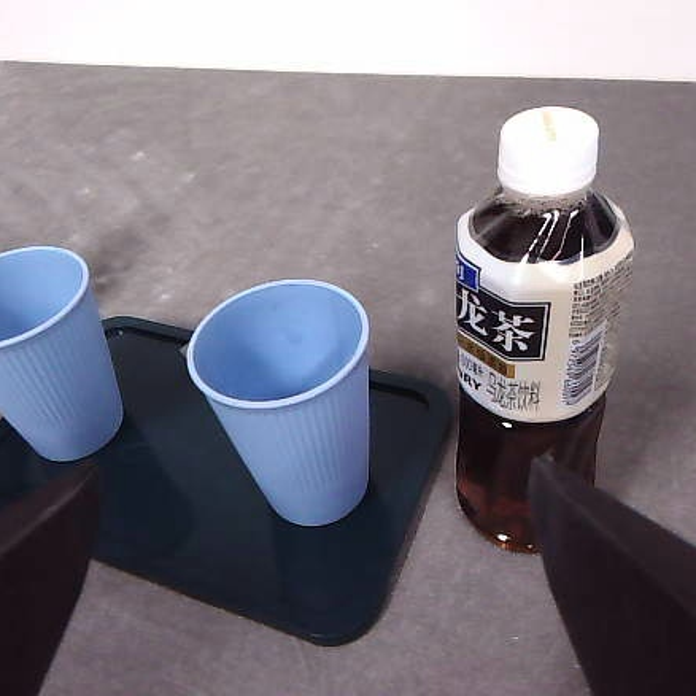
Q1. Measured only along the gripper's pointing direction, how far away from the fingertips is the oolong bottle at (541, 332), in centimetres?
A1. 12.2 centimetres

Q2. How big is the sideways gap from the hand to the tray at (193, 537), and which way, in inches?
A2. left: 2.5 inches

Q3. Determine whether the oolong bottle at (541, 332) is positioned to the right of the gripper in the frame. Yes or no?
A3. yes

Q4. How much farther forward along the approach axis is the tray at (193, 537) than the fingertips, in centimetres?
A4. 20.0 centimetres

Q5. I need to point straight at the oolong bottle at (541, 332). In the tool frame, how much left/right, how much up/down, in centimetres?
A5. right: 7.7 centimetres, down: 2.3 centimetres

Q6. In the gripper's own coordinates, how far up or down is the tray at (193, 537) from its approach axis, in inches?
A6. down: 6.7 inches

